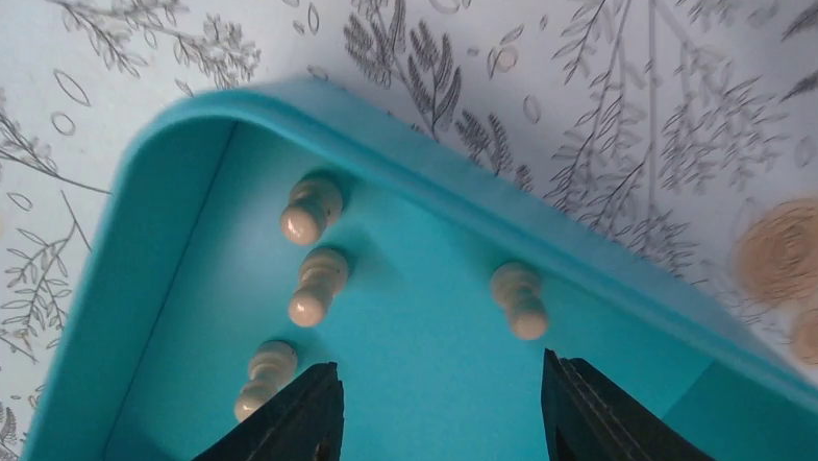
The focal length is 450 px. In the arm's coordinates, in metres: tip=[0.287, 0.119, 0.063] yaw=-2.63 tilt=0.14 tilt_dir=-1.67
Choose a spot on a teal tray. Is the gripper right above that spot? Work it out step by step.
Teal tray: at (192, 265)
Going straight down, the gripper lands at: (439, 274)
Error right in the image ≈ -0.080 m
Error up in the image ≈ 0.006 m
Image right, in the arm's axes = (cos(yaw), sin(yaw)) = (cos(-2.63), sin(-2.63)) = (-0.872, -0.490)
Image up, in the arm's axes = (-sin(yaw), cos(yaw)) = (0.490, -0.872)
Move = error right * image right + error up * image up = -0.080 * (-0.872, -0.490) + 0.006 * (0.490, -0.872) = (0.073, 0.034) m
New position = tip + move = (0.287, 0.119) + (0.073, 0.034) = (0.360, 0.153) m
Distance to move = sqrt(0.073^2 + 0.034^2) = 0.081 m
Lined up (within 0.02 m)? 0.081 >= 0.02, so no
